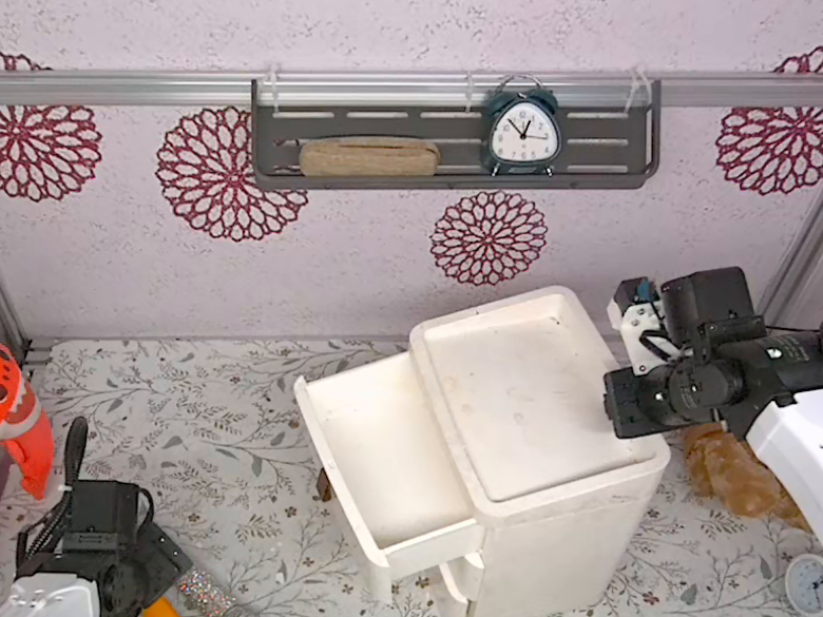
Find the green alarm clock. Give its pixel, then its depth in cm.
(523, 130), 91.5 cm
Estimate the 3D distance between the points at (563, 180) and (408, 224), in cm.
24.8
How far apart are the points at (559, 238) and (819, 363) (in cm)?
64.0
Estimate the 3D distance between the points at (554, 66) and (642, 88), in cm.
10.6
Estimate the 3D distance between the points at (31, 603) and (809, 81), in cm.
103.8
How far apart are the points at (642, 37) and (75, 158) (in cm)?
72.2
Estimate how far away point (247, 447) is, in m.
1.11
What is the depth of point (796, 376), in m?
0.55
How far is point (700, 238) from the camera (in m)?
1.15
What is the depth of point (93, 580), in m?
0.64
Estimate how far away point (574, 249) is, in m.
1.16
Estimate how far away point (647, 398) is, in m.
0.71
